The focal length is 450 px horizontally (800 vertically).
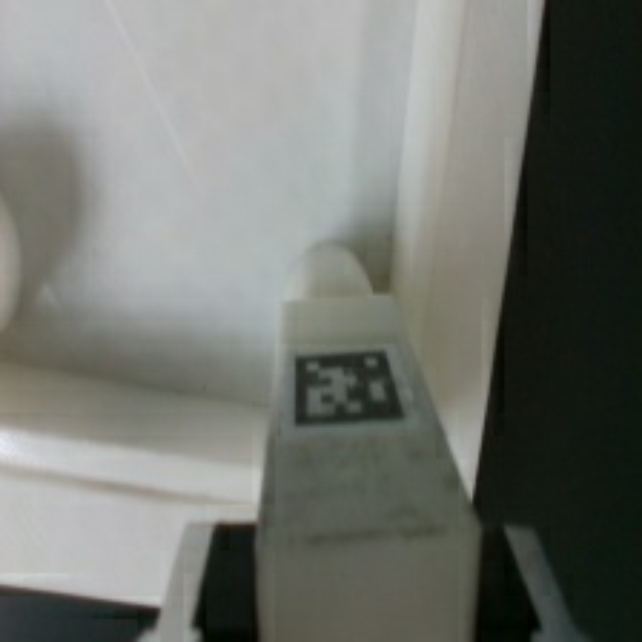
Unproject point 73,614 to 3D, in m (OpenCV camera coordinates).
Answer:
(-0.092, 0.061, 0.165)

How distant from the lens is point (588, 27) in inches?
5.71

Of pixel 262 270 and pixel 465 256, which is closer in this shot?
pixel 465 256

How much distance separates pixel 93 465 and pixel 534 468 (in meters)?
0.15

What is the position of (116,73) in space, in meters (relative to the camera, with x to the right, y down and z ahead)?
(-0.062, -0.041, 0.135)

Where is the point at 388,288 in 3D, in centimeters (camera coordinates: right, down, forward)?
(2.1, -0.5, 15.2)

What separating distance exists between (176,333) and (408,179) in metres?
0.08

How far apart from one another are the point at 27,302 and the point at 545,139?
0.17 m

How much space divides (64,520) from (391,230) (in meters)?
0.11

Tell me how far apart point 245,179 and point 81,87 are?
0.163ft

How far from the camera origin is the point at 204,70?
0.14 metres

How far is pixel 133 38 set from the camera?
13.4 cm

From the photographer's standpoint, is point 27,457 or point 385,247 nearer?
point 27,457

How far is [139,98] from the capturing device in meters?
0.14

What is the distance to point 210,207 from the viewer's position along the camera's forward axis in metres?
0.14

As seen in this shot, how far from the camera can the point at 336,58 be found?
0.14 meters

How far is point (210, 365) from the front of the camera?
0.499 feet

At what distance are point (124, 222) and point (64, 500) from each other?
0.05m

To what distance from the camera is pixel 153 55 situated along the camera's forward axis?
0.14 m

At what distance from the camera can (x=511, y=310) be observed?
0.524ft
